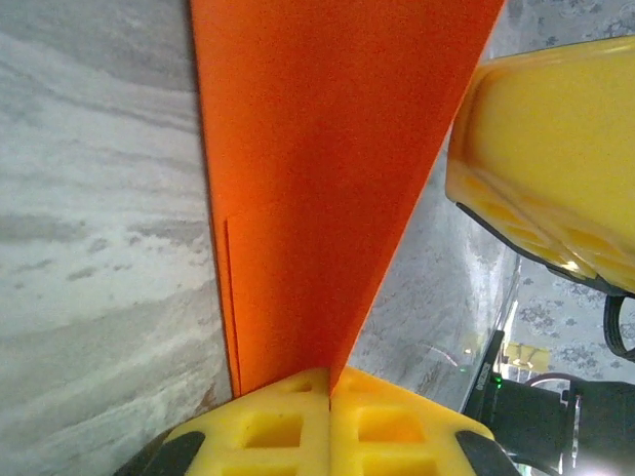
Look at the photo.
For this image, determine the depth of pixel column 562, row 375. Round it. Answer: Roughly 38 cm.
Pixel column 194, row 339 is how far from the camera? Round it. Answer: Roughly 7 cm.
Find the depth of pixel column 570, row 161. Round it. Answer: Roughly 6 cm.
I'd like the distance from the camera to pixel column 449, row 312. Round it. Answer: Roughly 24 cm.
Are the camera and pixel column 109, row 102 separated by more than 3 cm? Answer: Yes.
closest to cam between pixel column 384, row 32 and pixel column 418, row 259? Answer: Pixel column 384, row 32.
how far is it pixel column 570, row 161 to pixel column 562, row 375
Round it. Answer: Roughly 41 cm.
